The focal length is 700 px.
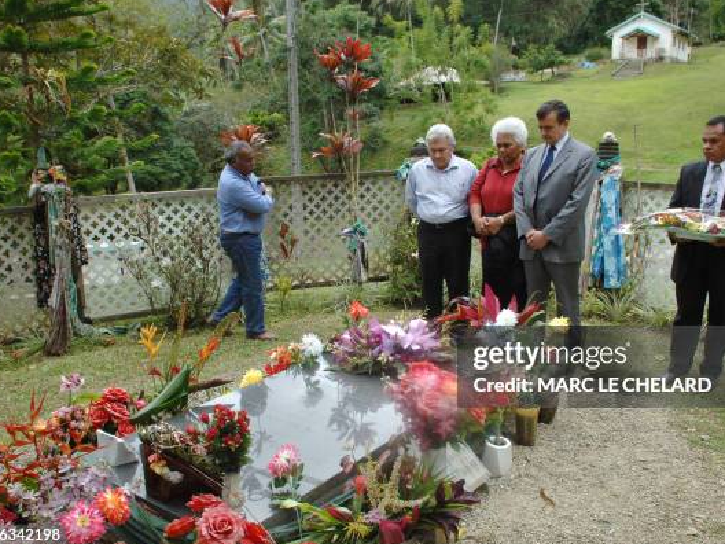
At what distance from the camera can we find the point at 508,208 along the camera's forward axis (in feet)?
14.6

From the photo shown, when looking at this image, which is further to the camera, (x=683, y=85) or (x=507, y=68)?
(x=507, y=68)

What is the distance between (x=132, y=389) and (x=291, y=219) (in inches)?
113

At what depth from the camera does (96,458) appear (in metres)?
2.60

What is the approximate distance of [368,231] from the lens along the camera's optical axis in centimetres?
712

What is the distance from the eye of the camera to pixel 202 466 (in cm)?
236

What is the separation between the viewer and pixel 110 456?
2.58 meters

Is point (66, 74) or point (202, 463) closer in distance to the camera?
point (202, 463)

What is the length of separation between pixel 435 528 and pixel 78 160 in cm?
756

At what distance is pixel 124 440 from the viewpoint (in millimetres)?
2648

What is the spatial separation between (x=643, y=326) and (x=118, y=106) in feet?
45.5

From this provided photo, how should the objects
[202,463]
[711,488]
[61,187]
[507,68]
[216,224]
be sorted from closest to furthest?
[202,463] < [711,488] < [61,187] < [216,224] < [507,68]

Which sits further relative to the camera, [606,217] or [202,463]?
[606,217]

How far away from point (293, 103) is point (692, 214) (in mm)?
9050

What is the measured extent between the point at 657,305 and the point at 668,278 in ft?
0.86

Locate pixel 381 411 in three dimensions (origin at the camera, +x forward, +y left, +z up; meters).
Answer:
(2.92, -0.08, -0.58)

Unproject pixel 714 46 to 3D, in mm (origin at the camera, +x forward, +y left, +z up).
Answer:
(44473, -22830, 14642)

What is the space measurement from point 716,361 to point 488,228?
5.48ft

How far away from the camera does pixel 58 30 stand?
8.83m

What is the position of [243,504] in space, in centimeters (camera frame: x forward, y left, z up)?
(230, 39, -77)

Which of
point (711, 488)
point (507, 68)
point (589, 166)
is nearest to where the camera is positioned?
point (711, 488)

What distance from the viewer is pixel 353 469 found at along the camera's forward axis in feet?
8.33

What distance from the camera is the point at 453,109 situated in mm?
22468
